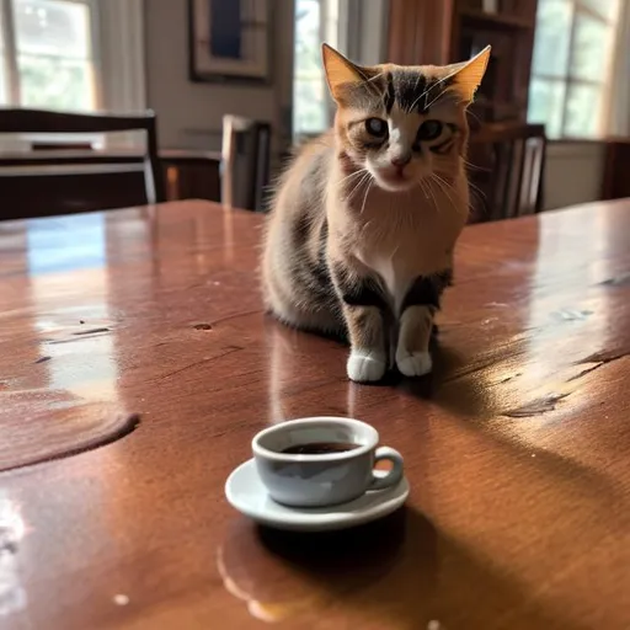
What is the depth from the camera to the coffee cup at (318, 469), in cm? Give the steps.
Opposite edges: (259, 476), (400, 453)
Real span parallel to the image plane ~ 9.3 cm
Span in the image = sqrt((400 - 259)**2 + (476 - 453)**2) = 143 px
Focal length ~ 730 px
Distance from the camera = focal length * real span / span in the image = 730 * 9.3 / 143 = 47.5 cm
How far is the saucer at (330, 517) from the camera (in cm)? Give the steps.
Opposite edges: (224, 484), (403, 504)
Real span parallel to the image plane ~ 11.7 cm
Span in the image = sqrt((403 - 224)**2 + (504 - 484)**2) = 180 px
Distance from the camera = focal length * real span / span in the image = 730 * 11.7 / 180 = 47.5 cm
